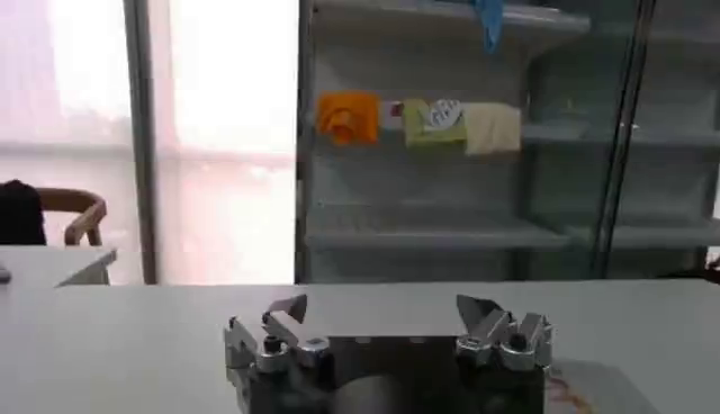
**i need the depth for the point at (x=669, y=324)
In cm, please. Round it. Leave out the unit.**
54

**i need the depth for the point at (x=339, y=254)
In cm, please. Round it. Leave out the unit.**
152

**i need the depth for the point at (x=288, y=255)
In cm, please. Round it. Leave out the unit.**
175

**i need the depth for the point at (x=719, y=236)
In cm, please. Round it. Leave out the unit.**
134

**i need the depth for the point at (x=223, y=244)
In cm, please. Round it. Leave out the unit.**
171

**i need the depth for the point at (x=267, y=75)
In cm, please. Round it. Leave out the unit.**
157

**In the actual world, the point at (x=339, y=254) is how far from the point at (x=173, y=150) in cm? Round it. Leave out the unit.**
86

